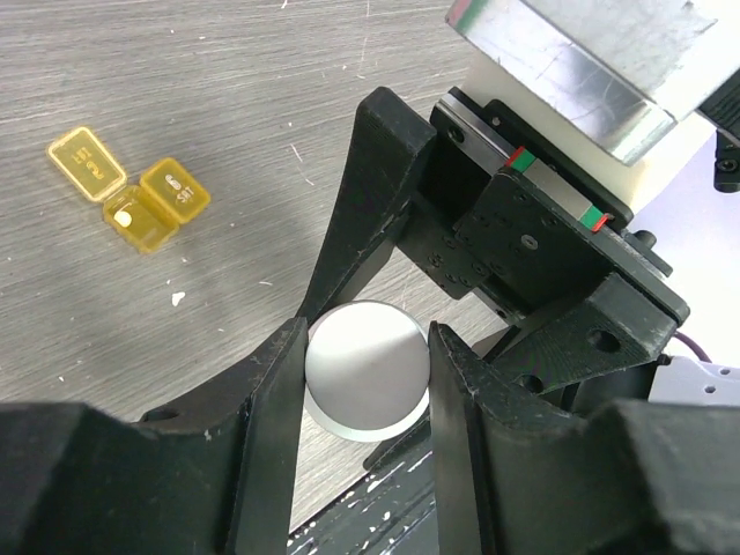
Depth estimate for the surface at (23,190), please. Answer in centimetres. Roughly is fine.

28

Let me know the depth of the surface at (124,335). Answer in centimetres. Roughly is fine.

29

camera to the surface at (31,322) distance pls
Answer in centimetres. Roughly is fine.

27

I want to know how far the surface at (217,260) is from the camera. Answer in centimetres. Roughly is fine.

33

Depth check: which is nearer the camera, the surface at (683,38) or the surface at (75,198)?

surface at (683,38)

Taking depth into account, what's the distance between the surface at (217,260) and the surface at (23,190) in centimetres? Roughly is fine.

12

